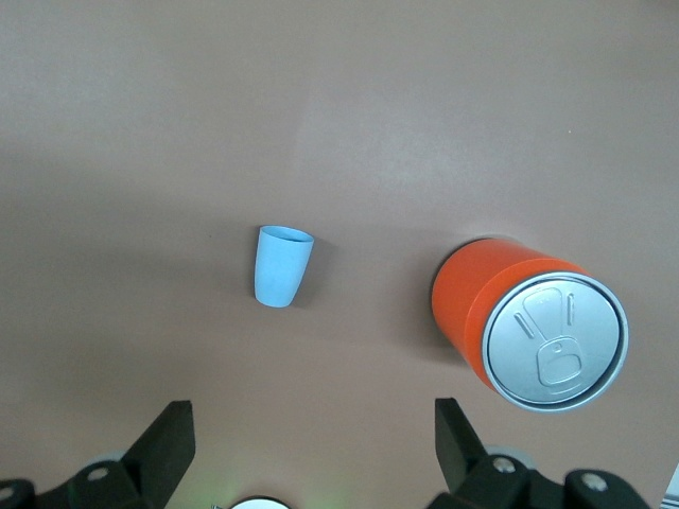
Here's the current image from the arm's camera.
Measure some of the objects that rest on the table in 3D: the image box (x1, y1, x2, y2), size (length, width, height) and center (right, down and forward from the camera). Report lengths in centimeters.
- orange soda can: [432, 239, 629, 413], [18.0, 15.9, 20.5], [23.0, 7.5, 54.6] cm
- blue plastic cup: [255, 226, 314, 308], [11.1, 7.4, 6.7], [-8.5, 1.9, 60.4] cm

